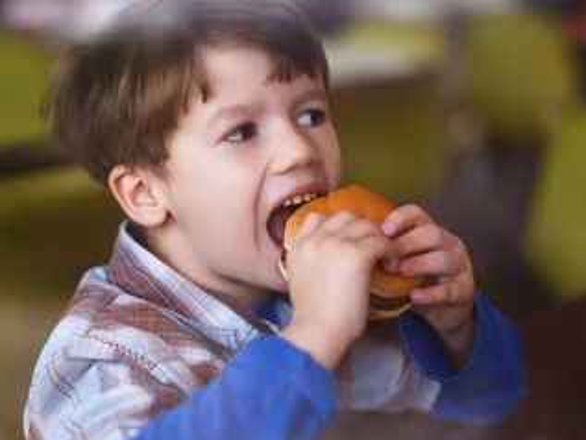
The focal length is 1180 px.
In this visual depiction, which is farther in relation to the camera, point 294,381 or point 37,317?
point 37,317

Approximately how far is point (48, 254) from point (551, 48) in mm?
3288

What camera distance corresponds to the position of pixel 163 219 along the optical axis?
0.69 m

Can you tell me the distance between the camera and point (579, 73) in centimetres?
479

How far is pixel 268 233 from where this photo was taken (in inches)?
26.2

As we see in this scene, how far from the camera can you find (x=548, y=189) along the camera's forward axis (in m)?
2.06

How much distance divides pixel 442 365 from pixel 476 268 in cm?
8

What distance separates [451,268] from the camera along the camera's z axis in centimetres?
72

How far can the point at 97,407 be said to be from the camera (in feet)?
2.13

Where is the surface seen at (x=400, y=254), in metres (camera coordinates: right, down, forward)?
(0.06, 0.02, 0.68)

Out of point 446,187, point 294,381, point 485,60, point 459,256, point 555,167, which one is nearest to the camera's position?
point 294,381

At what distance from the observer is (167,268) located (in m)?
0.70

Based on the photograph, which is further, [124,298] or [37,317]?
[37,317]

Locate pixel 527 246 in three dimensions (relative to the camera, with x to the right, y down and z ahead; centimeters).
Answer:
(29, 3, 149)

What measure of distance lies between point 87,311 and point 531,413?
1.57 ft

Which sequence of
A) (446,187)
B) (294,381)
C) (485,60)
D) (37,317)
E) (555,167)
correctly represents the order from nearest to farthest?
(294,381) → (37,317) → (446,187) → (555,167) → (485,60)

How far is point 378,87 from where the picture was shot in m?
1.55

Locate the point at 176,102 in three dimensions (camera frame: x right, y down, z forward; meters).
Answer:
(-0.06, -0.07, 0.66)

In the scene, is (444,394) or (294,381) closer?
(294,381)

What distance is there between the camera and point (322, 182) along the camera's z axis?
67cm

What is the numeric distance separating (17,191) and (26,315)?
0.47 m

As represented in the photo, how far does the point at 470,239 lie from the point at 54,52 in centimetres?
32

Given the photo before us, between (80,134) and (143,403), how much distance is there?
0.56 feet
